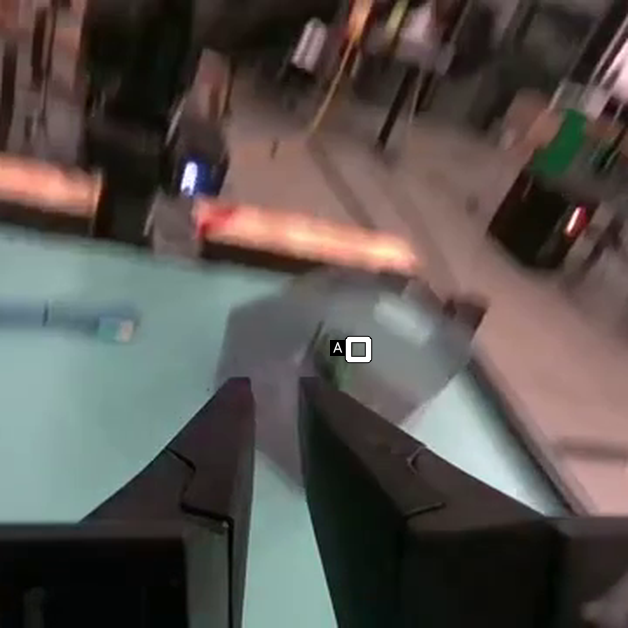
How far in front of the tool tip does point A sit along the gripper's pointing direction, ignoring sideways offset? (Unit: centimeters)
approx. 36.7 centimeters

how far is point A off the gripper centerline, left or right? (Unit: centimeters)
10.1 centimeters right

